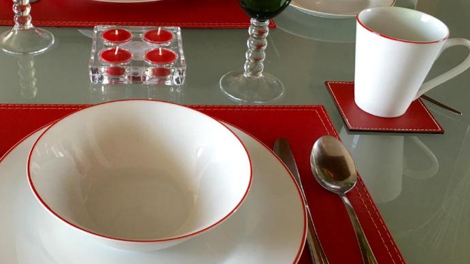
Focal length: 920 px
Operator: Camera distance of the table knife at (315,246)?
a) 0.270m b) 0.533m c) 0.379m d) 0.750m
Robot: d) 0.750m
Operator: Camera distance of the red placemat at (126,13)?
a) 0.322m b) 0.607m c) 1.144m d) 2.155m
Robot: c) 1.144m
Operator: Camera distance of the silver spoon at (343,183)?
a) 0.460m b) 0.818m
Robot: b) 0.818m
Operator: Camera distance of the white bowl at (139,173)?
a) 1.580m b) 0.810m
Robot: b) 0.810m
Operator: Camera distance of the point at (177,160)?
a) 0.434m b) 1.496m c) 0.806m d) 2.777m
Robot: c) 0.806m
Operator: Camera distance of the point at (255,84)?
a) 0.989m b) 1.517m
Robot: a) 0.989m
